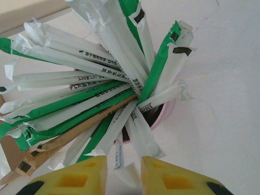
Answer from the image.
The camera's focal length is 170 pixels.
Ignoring sideways offset, the straw at (x=119, y=160) is ahead of the fingertips along the tool axis by 1.0 inches.
